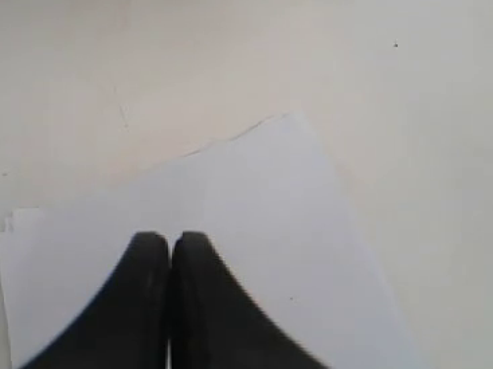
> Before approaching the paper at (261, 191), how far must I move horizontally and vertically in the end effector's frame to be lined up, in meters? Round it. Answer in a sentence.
The alignment correction needed for the paper at (261, 191) in the end effector's frame is 0.07 m right and 0.11 m down.
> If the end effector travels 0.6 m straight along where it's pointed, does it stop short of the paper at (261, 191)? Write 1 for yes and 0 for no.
0
